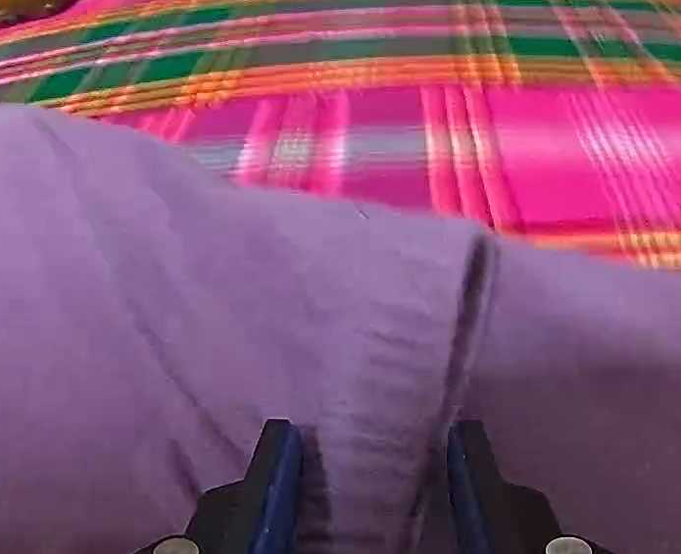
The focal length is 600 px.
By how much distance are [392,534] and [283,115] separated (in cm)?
20.6

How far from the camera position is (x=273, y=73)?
30.0cm

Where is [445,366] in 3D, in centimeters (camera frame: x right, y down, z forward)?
(2.1, 1.8, 12.1)

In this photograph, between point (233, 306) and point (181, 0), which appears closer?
point (233, 306)

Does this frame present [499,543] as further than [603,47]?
No

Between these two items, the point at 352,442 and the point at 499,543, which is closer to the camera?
the point at 499,543

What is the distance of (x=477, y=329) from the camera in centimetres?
13.1

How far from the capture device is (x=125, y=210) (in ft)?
0.518

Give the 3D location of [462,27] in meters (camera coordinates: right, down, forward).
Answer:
(0.068, -0.142, 0.321)

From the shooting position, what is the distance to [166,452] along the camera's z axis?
12.1 cm

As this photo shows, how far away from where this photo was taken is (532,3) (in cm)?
34.3

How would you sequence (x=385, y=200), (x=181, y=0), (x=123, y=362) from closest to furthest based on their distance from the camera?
(x=123, y=362)
(x=385, y=200)
(x=181, y=0)

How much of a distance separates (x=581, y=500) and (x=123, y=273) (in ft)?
0.389

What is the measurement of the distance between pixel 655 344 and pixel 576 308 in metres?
0.021

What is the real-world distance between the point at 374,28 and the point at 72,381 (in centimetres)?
27.1

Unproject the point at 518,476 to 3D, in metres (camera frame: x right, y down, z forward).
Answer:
(0.035, 0.040, 0.112)

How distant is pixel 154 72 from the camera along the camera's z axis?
12.68 inches

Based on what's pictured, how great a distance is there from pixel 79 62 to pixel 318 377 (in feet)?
1.069

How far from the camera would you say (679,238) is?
0.188 metres

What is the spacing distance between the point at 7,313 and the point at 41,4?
0.436m

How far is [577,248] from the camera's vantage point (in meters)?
0.190

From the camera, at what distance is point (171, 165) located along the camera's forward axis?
0.547 ft

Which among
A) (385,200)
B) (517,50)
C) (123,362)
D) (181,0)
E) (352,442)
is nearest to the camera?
(352,442)
